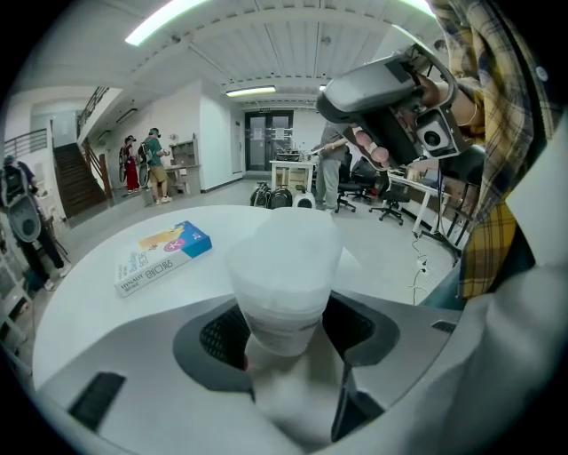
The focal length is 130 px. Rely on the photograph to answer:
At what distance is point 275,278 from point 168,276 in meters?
0.151

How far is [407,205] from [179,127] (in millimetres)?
5686

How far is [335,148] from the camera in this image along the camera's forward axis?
159.5 centimetres

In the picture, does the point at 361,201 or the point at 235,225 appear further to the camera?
the point at 361,201

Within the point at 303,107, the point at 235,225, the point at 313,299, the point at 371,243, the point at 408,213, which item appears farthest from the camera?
the point at 303,107

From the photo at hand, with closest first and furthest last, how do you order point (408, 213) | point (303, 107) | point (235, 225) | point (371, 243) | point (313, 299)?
1. point (313, 299)
2. point (235, 225)
3. point (371, 243)
4. point (408, 213)
5. point (303, 107)

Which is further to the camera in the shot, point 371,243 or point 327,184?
point 327,184

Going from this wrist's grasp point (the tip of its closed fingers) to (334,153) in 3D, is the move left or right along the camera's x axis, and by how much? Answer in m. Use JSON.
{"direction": "right", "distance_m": 0.653}

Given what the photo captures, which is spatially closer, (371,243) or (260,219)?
(260,219)

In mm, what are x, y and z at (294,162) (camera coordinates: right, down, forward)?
(116, -856, 1654)

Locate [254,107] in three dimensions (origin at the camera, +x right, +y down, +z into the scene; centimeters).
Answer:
(-106.7, -411.0, 365.1)

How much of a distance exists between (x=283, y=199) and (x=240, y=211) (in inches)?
53.46

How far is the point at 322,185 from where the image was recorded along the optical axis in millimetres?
2064

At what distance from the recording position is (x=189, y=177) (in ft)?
8.223

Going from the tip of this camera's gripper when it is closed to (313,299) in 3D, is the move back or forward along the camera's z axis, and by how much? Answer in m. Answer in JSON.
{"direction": "back", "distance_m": 0.046}

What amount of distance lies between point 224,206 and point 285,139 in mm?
5285

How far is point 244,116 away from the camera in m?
4.102

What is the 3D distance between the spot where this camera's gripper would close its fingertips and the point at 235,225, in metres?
0.186

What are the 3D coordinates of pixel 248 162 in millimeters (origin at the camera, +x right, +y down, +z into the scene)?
(-1438, -2583, 4907)

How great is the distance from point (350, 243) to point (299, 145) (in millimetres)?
4423

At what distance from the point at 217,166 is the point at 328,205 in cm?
318.2

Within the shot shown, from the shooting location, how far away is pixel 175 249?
0.137 metres

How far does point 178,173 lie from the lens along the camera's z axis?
2.561 m

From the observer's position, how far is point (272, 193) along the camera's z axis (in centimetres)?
170.2

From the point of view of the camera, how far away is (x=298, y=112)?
12.979ft

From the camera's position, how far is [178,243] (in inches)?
5.77

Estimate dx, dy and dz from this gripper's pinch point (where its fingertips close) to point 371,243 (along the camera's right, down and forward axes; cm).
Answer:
(103.8, 13.7, 135.3)
